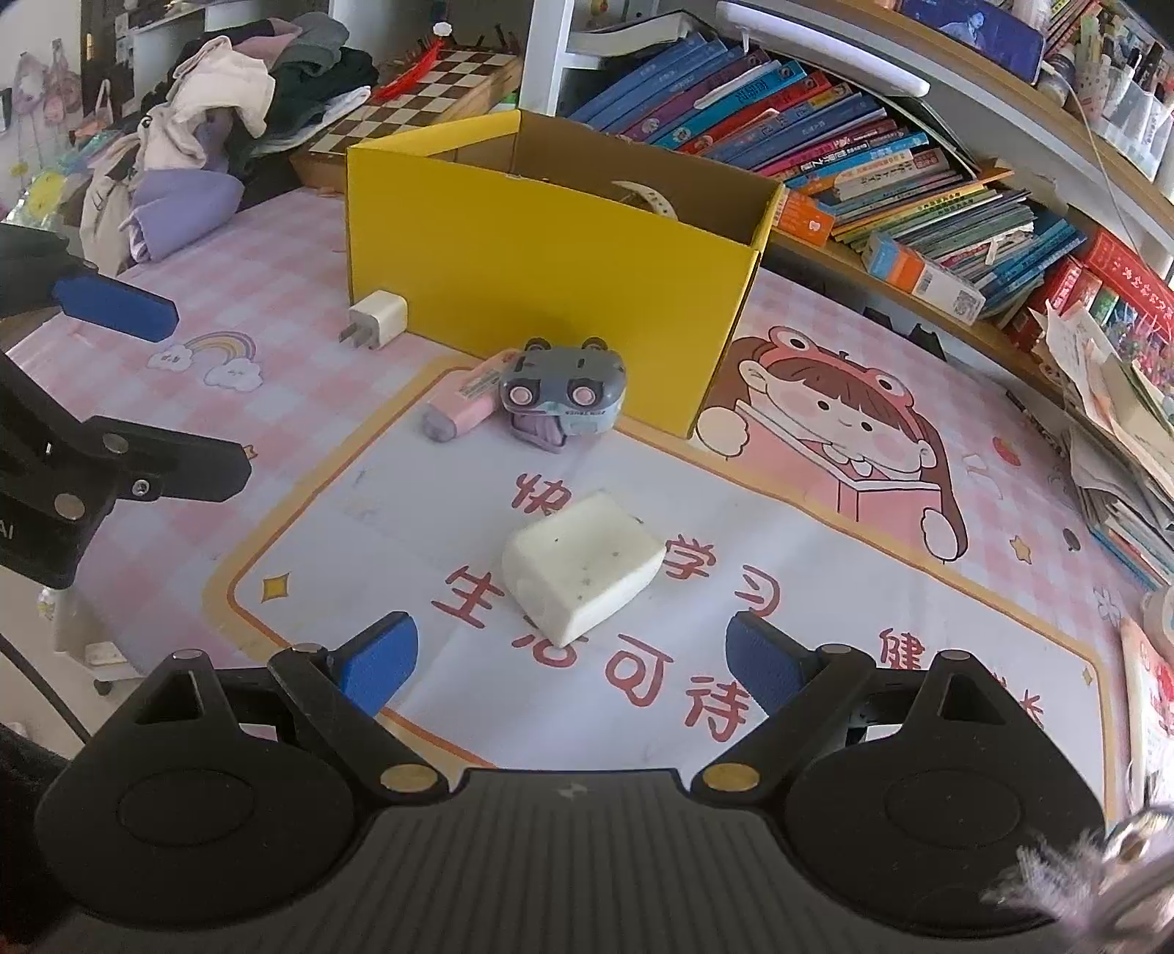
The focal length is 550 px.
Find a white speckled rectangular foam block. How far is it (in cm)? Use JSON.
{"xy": [580, 577], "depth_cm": 20.0}
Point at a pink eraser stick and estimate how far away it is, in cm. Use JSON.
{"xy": [463, 408], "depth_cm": 27.1}
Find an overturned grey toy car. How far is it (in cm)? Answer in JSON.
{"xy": [562, 401], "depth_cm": 25.5}
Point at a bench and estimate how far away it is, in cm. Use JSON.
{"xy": [309, 558], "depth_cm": 21.7}
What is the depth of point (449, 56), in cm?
53.8
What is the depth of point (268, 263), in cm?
38.2
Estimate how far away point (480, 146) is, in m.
0.37
